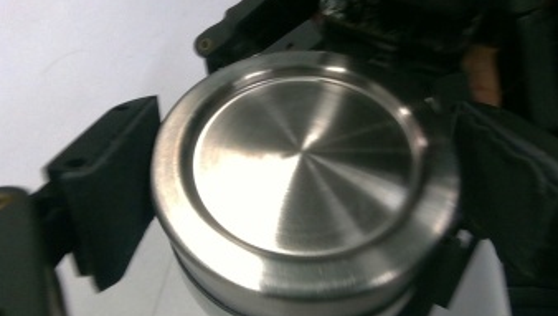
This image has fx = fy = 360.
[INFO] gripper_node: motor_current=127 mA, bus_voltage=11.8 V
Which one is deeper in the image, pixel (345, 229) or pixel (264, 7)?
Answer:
Pixel (264, 7).
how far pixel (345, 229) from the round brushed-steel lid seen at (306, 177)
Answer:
0.014 meters.
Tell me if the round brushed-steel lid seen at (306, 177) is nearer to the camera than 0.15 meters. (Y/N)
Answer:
Y.
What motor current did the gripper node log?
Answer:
127 mA
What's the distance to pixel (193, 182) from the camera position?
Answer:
0.080 meters.
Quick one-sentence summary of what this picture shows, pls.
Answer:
A close-up of a round brushed-metal object between the black fingers of a gripper.
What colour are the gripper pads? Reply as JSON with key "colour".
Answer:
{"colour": "black"}
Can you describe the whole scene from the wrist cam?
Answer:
A round, shiny metal object with a raised rim sits between dark gripper parts on the left and right. Behind it is a pale surface on the left, with dark, cluttered mechanical-looking parts at the top right.
